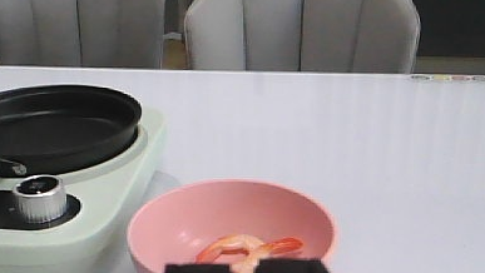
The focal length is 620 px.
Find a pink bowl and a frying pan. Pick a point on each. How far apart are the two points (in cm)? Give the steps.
Pink bowl: at (192, 216), depth: about 44.0 cm
Frying pan: at (50, 129), depth: about 55.4 cm
Difference across the image: about 14.8 cm
Depth difference = 55.4 - 44.0 = 11.4 cm
Straight-line distance = sqrt(difference across the image^2 + depth difference^2) = sqrt(14.8^2 + 11.4^2) = 18.7 cm
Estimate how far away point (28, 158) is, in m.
0.452
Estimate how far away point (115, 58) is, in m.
1.821
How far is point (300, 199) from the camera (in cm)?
43.2
